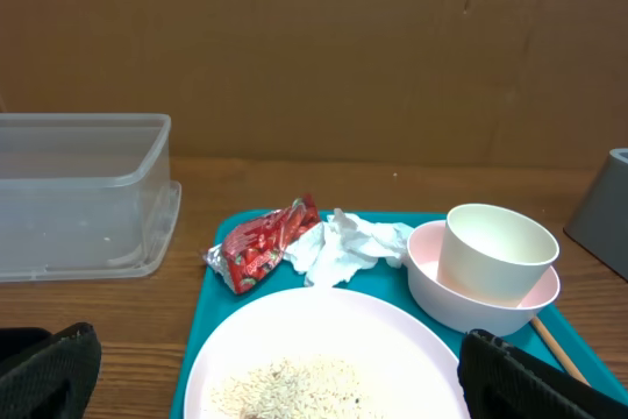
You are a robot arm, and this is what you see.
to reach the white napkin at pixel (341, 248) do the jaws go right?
yes
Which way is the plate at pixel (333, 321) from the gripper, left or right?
right
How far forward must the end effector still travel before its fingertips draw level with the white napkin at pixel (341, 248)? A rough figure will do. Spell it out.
twenty-four centimetres
